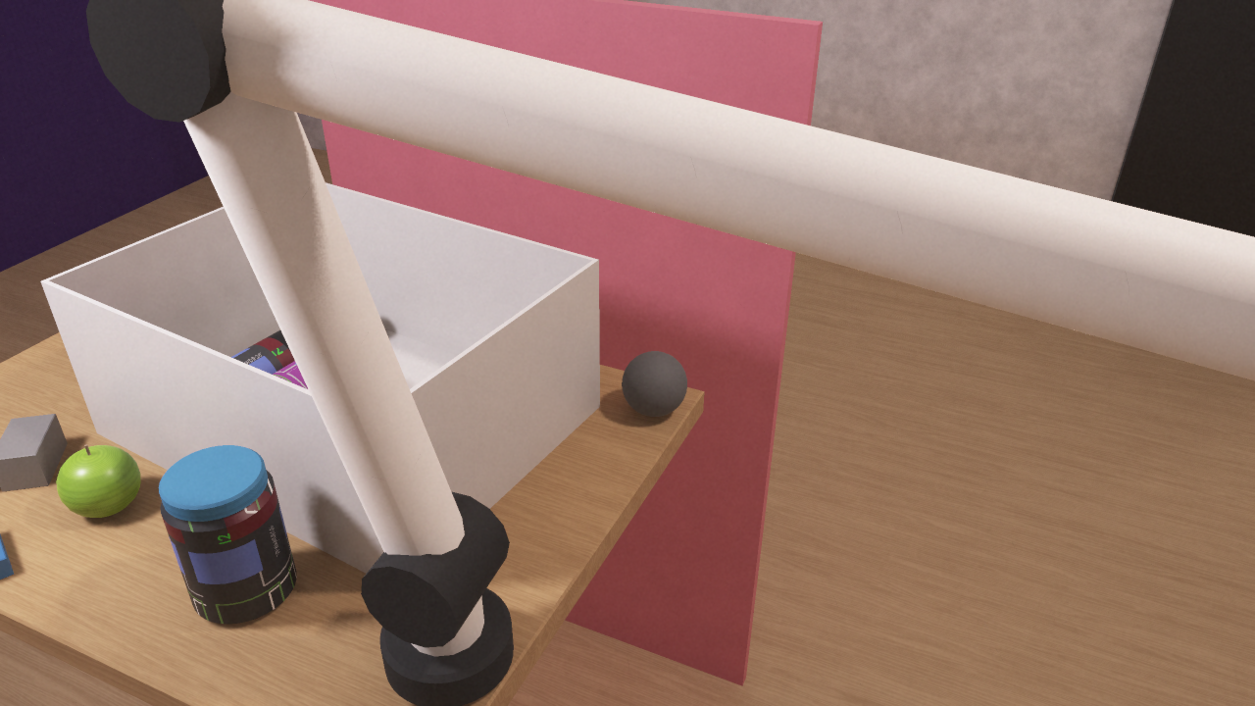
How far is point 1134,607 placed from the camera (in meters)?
1.81

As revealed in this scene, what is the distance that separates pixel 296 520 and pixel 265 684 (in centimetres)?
15.2

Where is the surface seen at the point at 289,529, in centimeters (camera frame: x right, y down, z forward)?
(-29.1, 15.1, 79.9)

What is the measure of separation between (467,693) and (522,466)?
250 mm

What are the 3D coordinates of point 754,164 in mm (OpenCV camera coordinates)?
(54, -80, 393)

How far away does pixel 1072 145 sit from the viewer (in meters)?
2.77

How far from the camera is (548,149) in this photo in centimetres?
41.7

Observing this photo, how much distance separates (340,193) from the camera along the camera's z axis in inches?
40.08

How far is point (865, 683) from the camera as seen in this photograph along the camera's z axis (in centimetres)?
165.0

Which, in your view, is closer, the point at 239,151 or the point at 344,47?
the point at 344,47

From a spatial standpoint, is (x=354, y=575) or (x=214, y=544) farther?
(x=354, y=575)

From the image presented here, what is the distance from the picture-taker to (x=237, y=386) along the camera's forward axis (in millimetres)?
733

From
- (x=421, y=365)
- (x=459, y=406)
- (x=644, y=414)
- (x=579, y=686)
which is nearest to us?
(x=459, y=406)

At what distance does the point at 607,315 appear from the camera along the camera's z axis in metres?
1.36

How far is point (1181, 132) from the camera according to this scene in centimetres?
258.5

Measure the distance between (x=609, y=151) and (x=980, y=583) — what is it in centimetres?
170.5

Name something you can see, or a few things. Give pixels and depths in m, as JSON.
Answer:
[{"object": "ball", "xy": [654, 383], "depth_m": 0.909}, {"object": "jar", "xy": [227, 533], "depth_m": 0.667}]

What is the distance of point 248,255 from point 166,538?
0.40 meters
